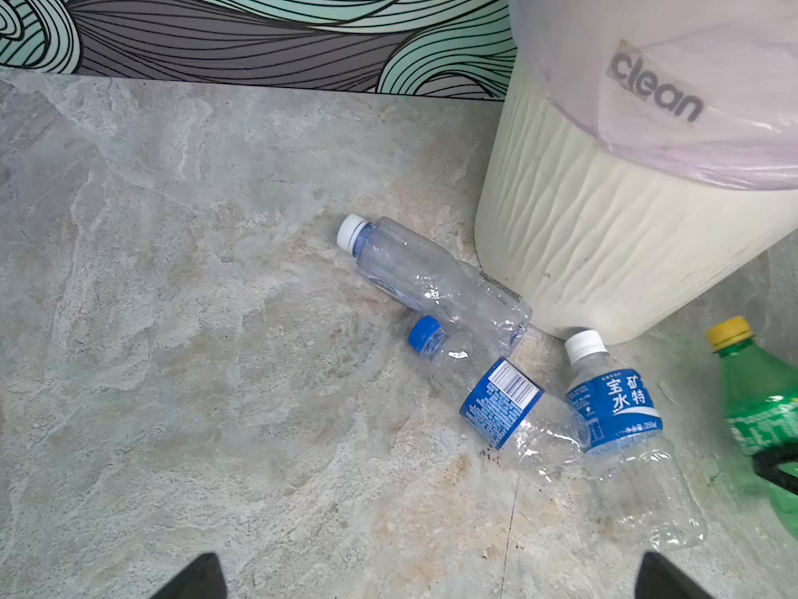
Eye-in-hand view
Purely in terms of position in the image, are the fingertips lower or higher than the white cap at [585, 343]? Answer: lower
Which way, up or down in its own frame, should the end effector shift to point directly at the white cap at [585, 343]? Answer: down
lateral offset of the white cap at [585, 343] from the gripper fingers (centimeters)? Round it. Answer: right 13
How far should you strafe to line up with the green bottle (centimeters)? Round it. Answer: right 25
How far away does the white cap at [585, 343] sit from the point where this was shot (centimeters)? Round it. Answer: 36
